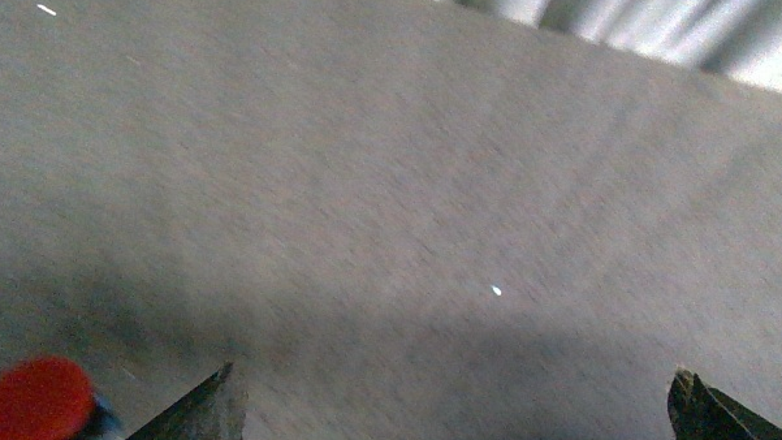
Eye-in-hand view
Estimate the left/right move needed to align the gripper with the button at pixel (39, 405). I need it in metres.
left 0.137 meters
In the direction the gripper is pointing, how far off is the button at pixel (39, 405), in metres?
around 0.056 meters
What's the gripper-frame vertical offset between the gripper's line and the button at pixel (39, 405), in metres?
down 0.060 meters
